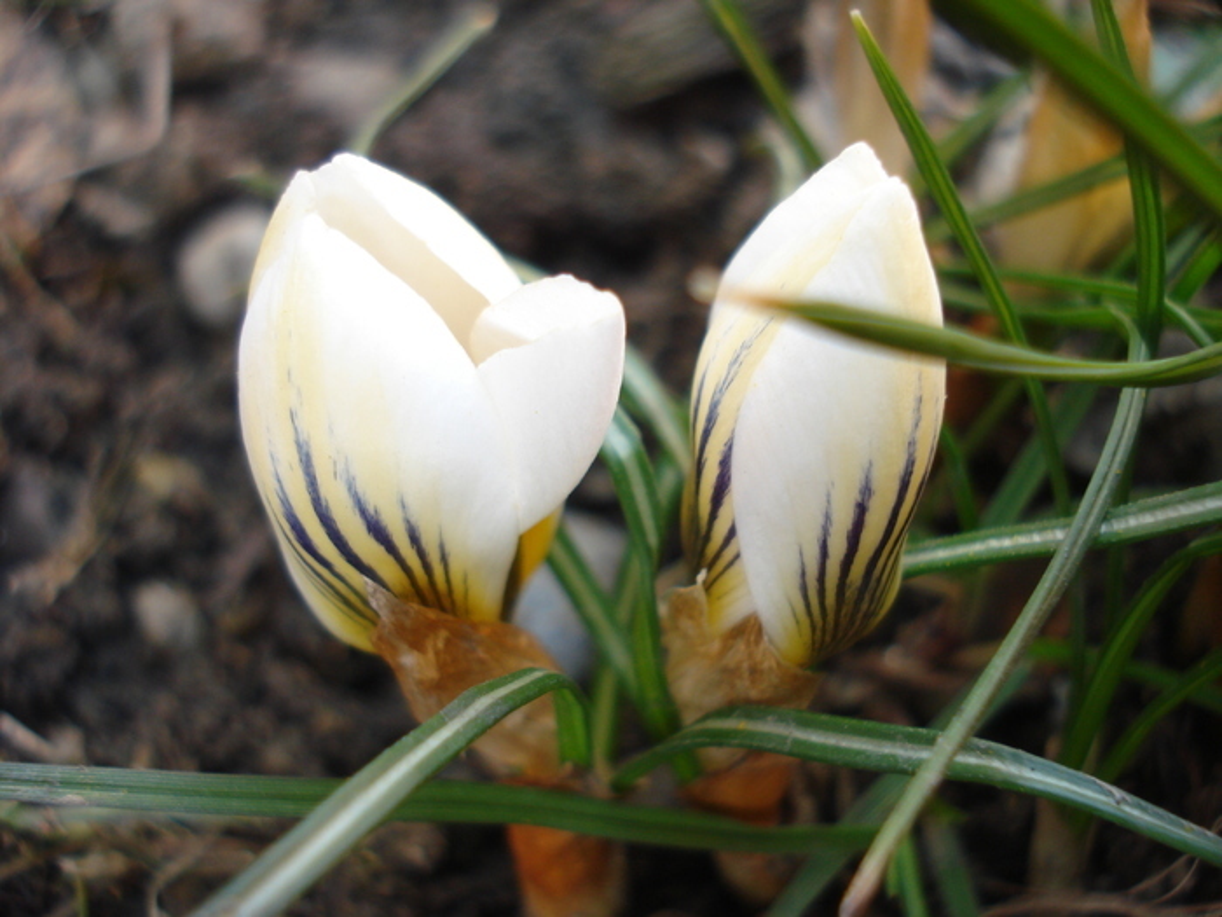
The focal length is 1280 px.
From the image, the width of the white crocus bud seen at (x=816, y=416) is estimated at 0.6 inches.
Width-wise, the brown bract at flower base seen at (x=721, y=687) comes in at 0.4 inches.
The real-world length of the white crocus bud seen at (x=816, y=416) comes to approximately 1.2 inches.
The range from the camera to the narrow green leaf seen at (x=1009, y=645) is 2.9 inches.
